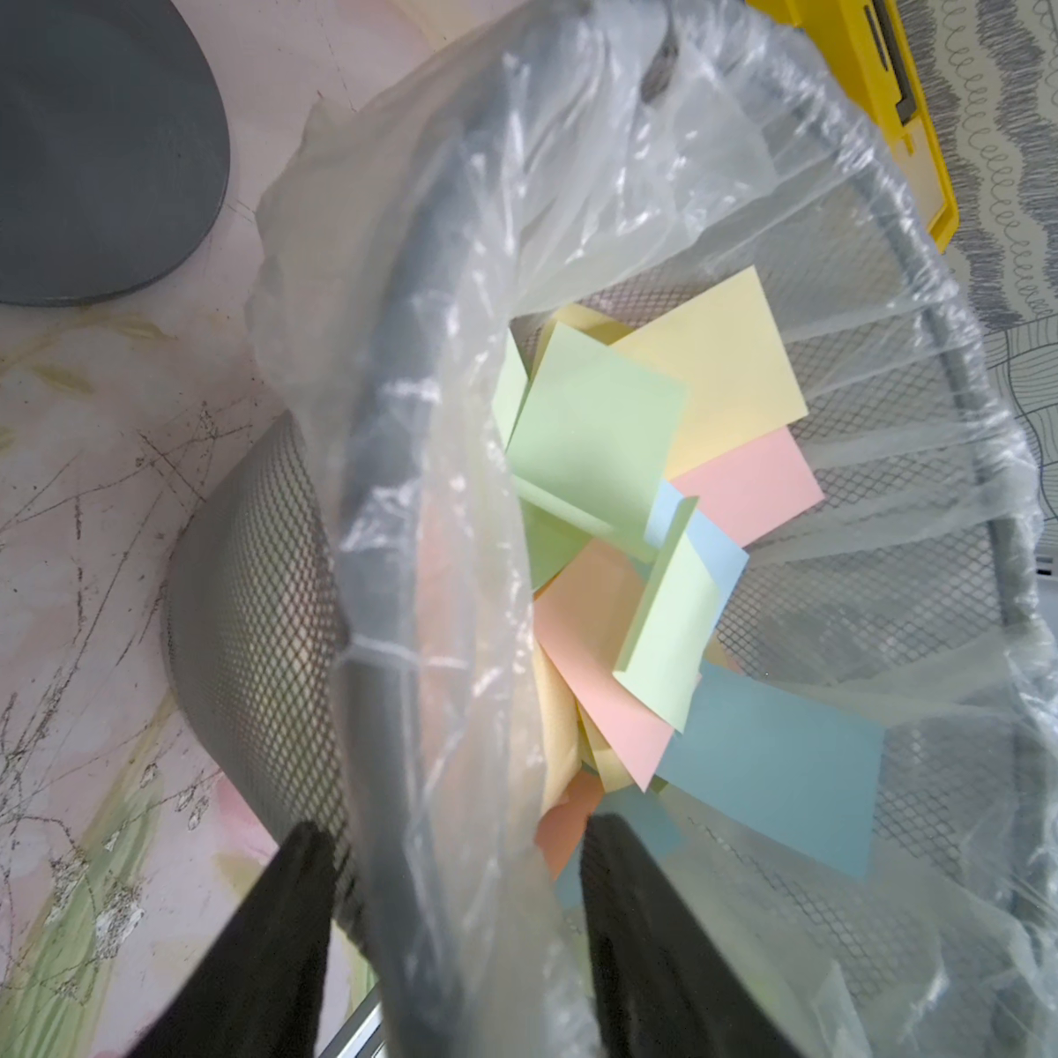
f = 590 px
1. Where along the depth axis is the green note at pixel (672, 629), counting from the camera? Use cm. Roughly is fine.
I'd estimate 18cm.
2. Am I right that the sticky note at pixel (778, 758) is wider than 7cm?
No.
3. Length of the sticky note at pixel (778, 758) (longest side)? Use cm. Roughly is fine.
Best guess, 7cm.
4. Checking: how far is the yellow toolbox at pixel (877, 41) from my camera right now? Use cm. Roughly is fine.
Somewhere near 47cm.
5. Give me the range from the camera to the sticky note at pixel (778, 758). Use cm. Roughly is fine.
The depth is 19cm.
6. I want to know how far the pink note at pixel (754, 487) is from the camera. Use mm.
Close to 212mm.
